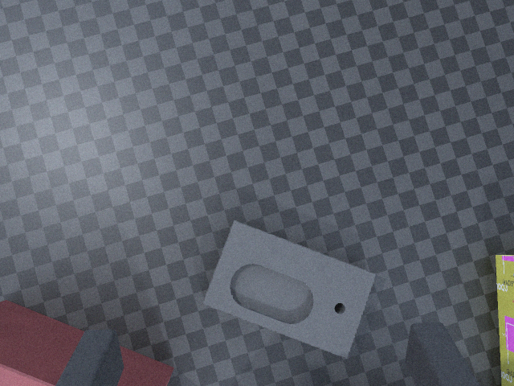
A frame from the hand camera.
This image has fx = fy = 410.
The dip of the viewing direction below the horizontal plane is 85°.
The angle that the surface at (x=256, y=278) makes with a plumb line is 90°.
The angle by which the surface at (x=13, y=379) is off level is 0°.
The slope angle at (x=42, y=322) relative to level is 90°.
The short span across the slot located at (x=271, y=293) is 1 inch.
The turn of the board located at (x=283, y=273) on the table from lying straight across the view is 21°.
